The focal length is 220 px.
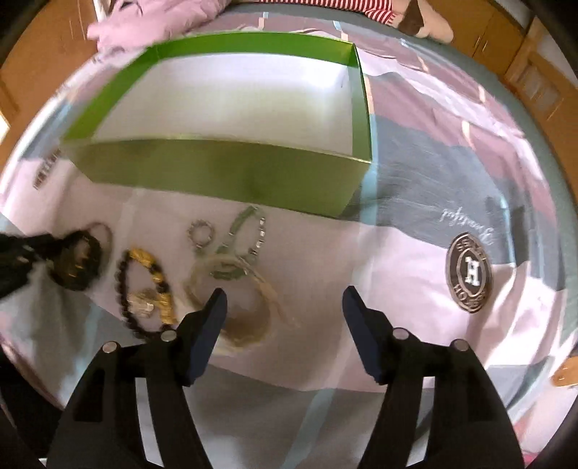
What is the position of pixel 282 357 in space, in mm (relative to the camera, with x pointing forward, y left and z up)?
(138, 2, -85)

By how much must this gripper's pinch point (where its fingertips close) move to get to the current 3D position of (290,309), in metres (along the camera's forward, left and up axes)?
(0.022, -0.002, -0.016)

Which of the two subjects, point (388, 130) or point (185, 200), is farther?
point (388, 130)

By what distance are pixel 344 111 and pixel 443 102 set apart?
9.28 inches

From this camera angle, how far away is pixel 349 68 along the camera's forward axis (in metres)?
0.20

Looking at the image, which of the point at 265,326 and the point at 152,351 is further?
the point at 265,326

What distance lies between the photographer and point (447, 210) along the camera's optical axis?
0.19 meters

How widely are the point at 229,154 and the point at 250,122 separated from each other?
114 millimetres

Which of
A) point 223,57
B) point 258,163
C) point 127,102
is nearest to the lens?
point 258,163

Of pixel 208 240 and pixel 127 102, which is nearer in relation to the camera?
pixel 208 240

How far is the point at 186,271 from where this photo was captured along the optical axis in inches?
6.16

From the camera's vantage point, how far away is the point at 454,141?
0.22m

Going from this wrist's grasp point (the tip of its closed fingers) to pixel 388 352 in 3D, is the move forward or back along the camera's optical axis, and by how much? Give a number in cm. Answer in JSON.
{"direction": "back", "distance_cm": 6.3}

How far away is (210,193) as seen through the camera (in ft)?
0.57

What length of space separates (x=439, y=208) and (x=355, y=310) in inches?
6.60

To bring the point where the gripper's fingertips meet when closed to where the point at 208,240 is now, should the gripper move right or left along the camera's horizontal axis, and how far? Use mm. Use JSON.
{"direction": "left", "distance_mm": 61}

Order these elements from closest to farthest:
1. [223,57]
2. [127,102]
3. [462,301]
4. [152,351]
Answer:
[152,351], [462,301], [127,102], [223,57]

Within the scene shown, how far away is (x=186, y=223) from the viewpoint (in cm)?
17.0

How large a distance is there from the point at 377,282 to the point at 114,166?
9.48 inches

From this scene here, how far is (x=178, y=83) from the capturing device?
0.24m

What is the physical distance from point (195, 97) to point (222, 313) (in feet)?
0.86

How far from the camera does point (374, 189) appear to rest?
188mm

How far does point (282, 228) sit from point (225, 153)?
0.07 metres

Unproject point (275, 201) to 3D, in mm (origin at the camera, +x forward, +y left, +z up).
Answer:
(168, 8, 26)

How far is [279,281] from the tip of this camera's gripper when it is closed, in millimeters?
29

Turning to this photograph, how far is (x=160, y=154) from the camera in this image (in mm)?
127

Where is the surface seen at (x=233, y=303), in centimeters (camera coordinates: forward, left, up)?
(15.1, 3.7, -4.9)
